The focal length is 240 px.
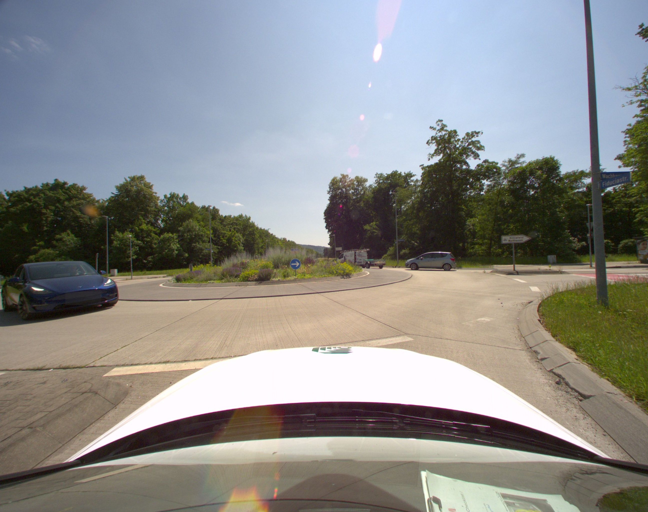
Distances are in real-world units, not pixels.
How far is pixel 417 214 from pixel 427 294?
1222 inches

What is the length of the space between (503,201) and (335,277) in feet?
95.4

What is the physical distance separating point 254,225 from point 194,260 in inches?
999

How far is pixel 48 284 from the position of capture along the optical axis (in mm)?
7064

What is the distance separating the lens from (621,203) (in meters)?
37.2

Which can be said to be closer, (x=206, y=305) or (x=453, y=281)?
(x=206, y=305)

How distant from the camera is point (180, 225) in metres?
47.7

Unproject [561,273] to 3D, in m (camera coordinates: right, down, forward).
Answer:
(13.81, 1.11, 14.38)

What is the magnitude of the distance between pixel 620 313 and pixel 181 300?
462 inches

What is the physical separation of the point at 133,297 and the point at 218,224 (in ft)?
181

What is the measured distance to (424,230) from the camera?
39.0m

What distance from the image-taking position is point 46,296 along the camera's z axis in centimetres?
680

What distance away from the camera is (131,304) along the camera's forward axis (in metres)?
8.43

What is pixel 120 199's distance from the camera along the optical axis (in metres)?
46.9

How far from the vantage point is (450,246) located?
109 ft

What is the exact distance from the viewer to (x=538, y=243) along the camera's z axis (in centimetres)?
2991

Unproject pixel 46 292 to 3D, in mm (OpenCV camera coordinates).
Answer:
(-7900, 1059, 6802)

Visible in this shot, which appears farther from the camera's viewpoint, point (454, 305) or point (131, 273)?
point (131, 273)

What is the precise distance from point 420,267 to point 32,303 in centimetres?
2187

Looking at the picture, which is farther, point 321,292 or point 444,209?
point 444,209

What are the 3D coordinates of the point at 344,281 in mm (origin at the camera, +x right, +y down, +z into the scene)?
(830, 1347, 12260)

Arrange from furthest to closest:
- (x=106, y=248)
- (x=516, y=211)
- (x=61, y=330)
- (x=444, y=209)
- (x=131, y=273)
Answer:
(x=106, y=248), (x=131, y=273), (x=444, y=209), (x=516, y=211), (x=61, y=330)

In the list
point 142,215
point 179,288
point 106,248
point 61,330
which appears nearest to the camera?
point 61,330
